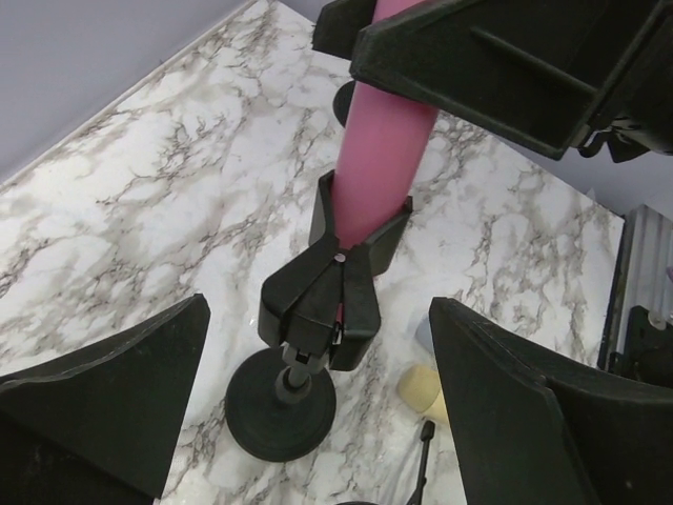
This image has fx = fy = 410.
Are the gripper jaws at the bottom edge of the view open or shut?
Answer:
Open
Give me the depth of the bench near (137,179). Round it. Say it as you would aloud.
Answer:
Forty-eight centimetres.
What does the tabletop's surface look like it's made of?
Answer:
Marble or a marble-look material
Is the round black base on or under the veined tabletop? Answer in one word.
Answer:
On
